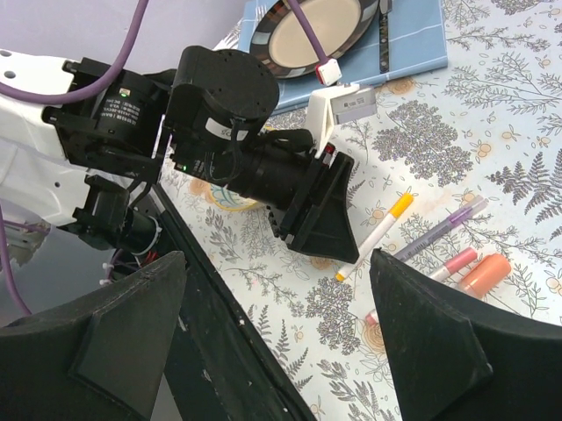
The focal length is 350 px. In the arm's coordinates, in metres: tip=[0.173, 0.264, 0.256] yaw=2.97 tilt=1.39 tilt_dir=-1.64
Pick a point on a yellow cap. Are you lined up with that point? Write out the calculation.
Yellow cap: at (407, 199)
Spot straight below the gripper: (394, 336)
Gap right in the picture ~ 0.035 m
Gap up in the picture ~ 0.141 m
Picture right, in the arm's axes = (cos(yaw), sin(yaw)) = (cos(2.97), sin(2.97)) = (-0.985, 0.171)
Picture up, in the arm's axes = (-sin(yaw), cos(yaw)) = (-0.171, -0.985)
Move = gap right * picture right + gap up * picture up = 0.035 * (-0.985, 0.171) + 0.141 * (-0.171, -0.985) = (-0.059, -0.133) m
Goal = tip + move = (0.173, 0.264) + (-0.059, -0.133) = (0.114, 0.131) m
Distance to move = sqrt((-0.059)**2 + (-0.133)**2) = 0.145 m
Lined up (within 0.02 m)? 0.145 >= 0.02, so no
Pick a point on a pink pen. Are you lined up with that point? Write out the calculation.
Pink pen: at (467, 256)
Spot straight below the gripper: (394, 336)
Gap right in the picture ~ 0.080 m
Gap up in the picture ~ 0.065 m
Picture right, in the arm's axes = (cos(yaw), sin(yaw)) = (cos(2.97), sin(2.97)) = (-0.985, 0.171)
Picture up, in the arm's axes = (-sin(yaw), cos(yaw)) = (-0.171, -0.985)
Move = gap right * picture right + gap up * picture up = 0.080 * (-0.985, 0.171) + 0.065 * (-0.171, -0.985) = (-0.090, -0.050) m
Goal = tip + move = (0.173, 0.264) + (-0.090, -0.050) = (0.083, 0.214) m
Distance to move = sqrt((-0.090)**2 + (-0.050)**2) = 0.103 m
Lined up (within 0.02 m)? 0.103 >= 0.02, so no
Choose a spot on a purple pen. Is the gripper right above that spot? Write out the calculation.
Purple pen: at (475, 206)
Spot straight below the gripper: (394, 336)
Gap right in the picture ~ 0.098 m
Gap up in the picture ~ 0.115 m
Picture right, in the arm's axes = (cos(yaw), sin(yaw)) = (cos(2.97), sin(2.97)) = (-0.985, 0.171)
Picture up, in the arm's axes = (-sin(yaw), cos(yaw)) = (-0.171, -0.985)
Move = gap right * picture right + gap up * picture up = 0.098 * (-0.985, 0.171) + 0.115 * (-0.171, -0.985) = (-0.116, -0.097) m
Goal = tip + move = (0.173, 0.264) + (-0.116, -0.097) = (0.057, 0.167) m
Distance to move = sqrt((-0.116)**2 + (-0.097)**2) = 0.151 m
Lined up (within 0.02 m)? 0.151 >= 0.02, so no
